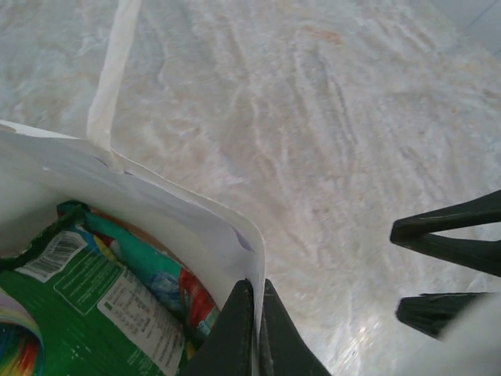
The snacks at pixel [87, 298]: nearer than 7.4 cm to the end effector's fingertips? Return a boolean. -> false
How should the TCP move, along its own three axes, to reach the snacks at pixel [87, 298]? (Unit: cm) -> 8.9 cm to the left / 5.3 cm down / 4.8 cm forward
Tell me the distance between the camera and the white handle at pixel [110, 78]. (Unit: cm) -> ~35.3 cm
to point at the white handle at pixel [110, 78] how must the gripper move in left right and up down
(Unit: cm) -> 16.4 cm to the left / 2.4 cm up
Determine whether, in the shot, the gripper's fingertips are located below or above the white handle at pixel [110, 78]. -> below
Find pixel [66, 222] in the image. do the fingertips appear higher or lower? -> lower
